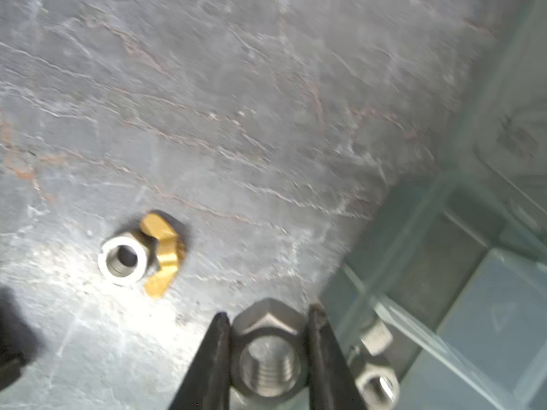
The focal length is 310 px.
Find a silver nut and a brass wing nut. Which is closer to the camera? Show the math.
Silver nut: at (276, 340), depth ≈ 9.6 cm
Brass wing nut: at (155, 227), depth ≈ 16.5 cm
Depths: 9.6 < 16.5
Closer to the camera: silver nut
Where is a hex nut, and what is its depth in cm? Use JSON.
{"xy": [372, 371], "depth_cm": 15.7}
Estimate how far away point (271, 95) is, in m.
0.17
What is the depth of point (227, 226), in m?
0.17
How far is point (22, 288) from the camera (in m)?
0.17
